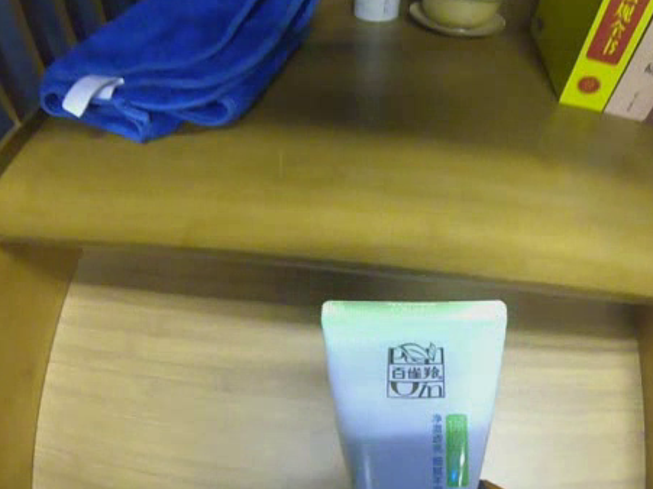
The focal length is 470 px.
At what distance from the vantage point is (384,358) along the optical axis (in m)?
0.108

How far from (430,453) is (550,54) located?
39.3cm

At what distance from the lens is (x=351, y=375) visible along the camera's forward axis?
11.0 cm

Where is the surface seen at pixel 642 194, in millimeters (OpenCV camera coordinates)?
(208, -47, 269)

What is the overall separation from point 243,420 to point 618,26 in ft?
1.435

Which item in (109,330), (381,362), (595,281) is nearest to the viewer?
(381,362)

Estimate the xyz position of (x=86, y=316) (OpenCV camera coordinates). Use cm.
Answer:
(-22.7, 6.6, 39.9)

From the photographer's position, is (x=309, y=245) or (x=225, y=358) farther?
(x=225, y=358)

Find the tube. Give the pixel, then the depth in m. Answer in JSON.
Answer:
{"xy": [414, 468], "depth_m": 0.106}

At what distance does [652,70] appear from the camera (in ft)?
0.904

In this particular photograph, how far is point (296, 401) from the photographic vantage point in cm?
34.8

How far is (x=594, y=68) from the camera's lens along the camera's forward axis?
0.293 metres

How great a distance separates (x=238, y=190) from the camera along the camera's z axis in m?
0.284

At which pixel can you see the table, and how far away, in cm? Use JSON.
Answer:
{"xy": [374, 164], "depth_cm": 29.1}

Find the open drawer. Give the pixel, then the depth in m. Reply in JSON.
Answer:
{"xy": [128, 423], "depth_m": 0.346}

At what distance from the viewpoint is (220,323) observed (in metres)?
0.385

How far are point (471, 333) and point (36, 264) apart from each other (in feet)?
1.265

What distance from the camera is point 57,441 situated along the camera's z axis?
1.110 ft

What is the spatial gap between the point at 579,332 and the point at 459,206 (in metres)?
0.192
